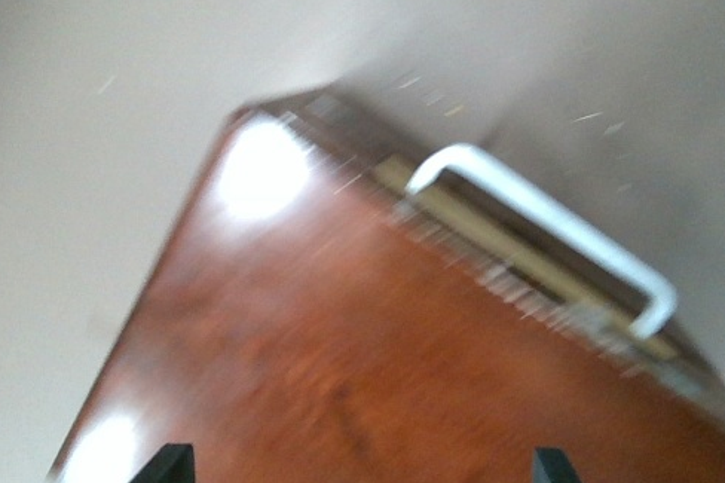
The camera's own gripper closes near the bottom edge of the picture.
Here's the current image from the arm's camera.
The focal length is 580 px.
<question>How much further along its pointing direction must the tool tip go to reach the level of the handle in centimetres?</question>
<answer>The handle: 15.8 cm.</answer>
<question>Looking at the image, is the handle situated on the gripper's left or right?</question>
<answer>From what I can see, right.</answer>
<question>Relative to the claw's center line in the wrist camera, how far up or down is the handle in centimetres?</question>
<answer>The handle is 10.0 cm up.</answer>
